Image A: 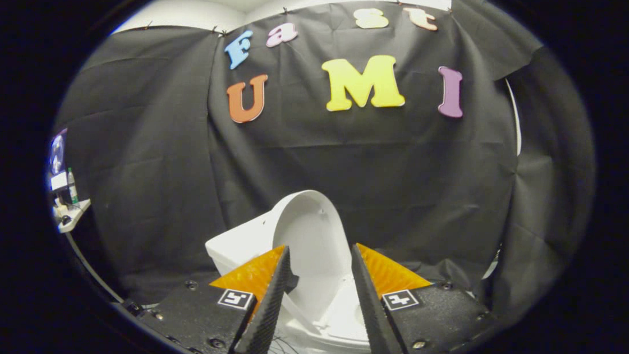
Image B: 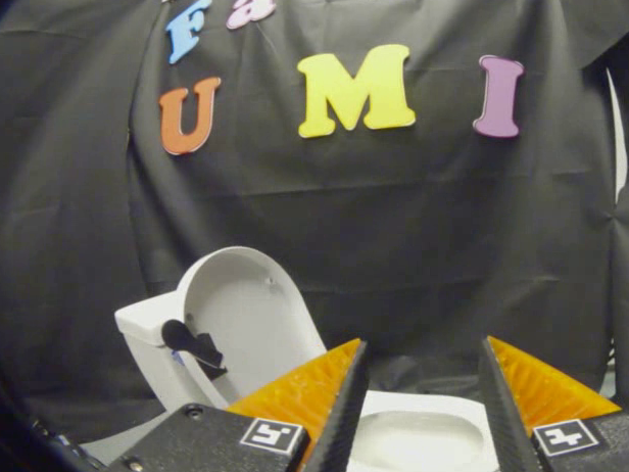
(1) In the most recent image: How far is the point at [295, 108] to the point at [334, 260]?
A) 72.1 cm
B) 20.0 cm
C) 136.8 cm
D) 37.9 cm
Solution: D
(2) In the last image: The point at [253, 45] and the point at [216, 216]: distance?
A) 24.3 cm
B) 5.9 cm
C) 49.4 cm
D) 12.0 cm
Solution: C
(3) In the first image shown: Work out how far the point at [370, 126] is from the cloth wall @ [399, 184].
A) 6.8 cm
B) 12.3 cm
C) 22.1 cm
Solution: C
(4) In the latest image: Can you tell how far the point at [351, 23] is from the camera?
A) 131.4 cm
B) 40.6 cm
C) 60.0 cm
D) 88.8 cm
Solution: C
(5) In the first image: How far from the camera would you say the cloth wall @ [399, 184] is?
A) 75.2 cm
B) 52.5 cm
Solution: B
